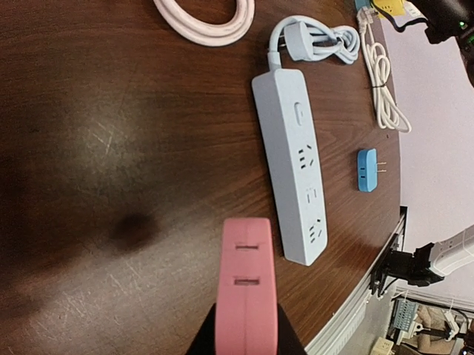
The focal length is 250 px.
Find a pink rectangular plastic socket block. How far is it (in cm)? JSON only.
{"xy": [246, 310], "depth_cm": 5.9}
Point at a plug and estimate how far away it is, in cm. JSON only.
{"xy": [367, 166], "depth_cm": 34.5}
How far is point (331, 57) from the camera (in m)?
0.29
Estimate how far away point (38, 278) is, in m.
0.10
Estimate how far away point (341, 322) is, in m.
0.37
